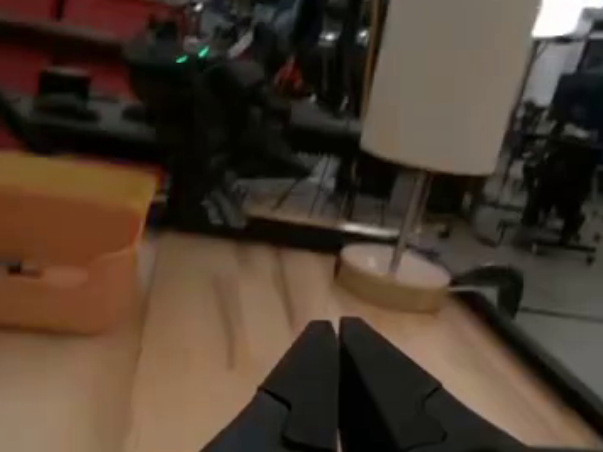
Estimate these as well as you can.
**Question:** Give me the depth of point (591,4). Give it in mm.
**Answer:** 5089

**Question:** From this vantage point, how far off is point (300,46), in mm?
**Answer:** 1170

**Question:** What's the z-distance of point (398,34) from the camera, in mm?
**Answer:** 619

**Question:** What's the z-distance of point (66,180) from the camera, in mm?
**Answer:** 648

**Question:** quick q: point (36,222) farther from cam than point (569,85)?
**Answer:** no

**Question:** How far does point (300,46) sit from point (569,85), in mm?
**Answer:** 4406

